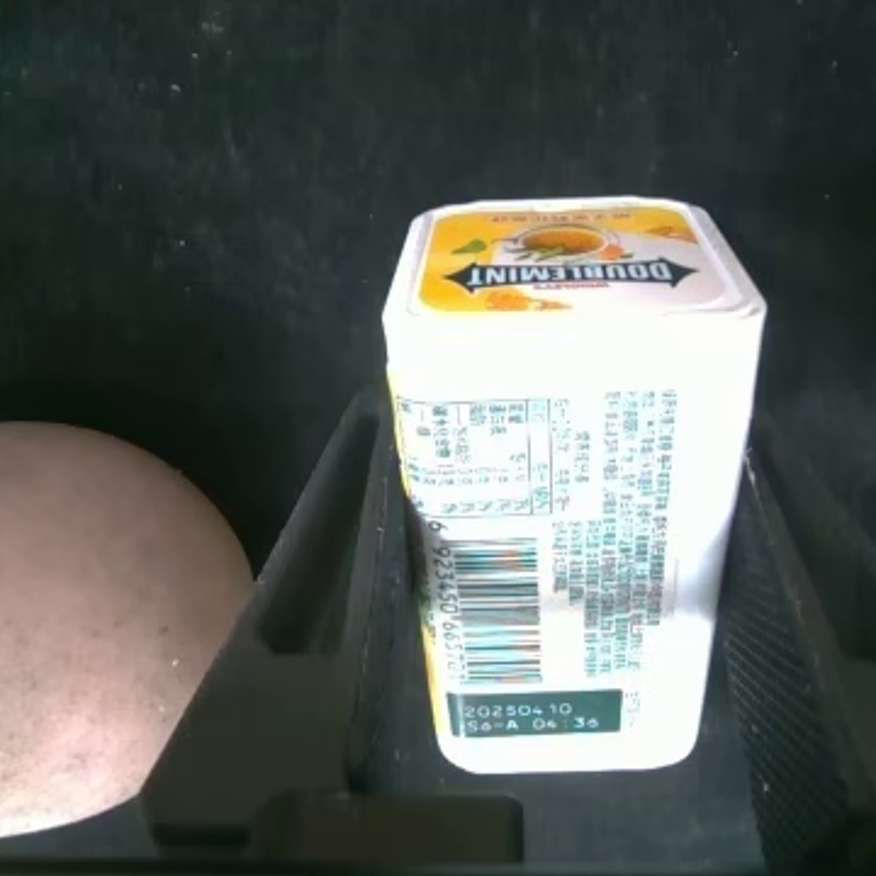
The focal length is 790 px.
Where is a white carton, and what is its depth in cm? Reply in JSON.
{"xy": [577, 305], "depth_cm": 9.8}
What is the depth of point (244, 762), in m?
0.076
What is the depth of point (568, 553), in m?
0.114
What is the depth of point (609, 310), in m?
0.097
